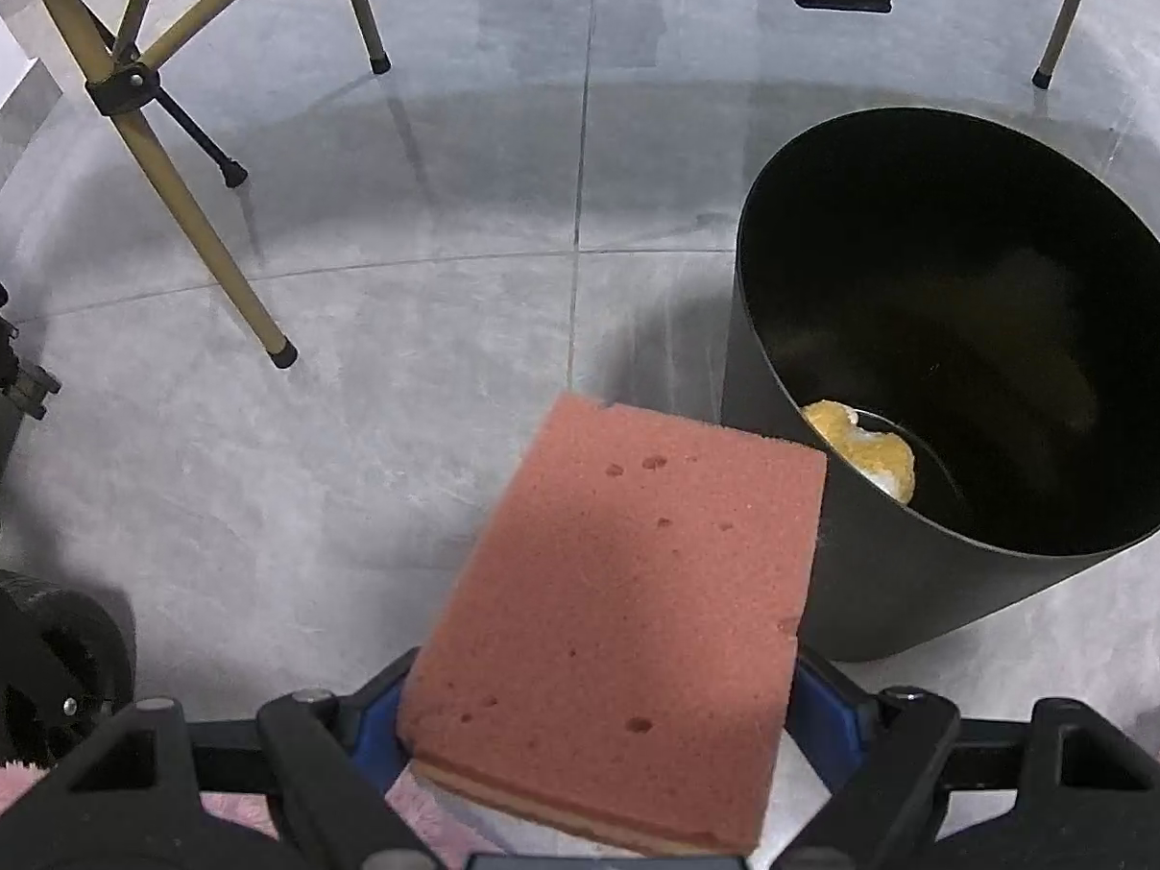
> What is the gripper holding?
A pinkish-orange sponge
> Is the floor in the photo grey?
Yes, the floor is grey.
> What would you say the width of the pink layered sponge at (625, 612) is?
Approximately 2.6 in.
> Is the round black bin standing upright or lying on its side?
Standing upright
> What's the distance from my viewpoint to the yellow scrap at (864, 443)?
About 17.3 in from the camera.
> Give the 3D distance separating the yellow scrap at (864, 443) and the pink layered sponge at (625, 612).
It's about 13.7 in.
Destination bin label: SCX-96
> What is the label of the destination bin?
The destination bin's label is SCX-96.
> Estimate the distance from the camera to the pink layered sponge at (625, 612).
About 5.3 in from the camera.
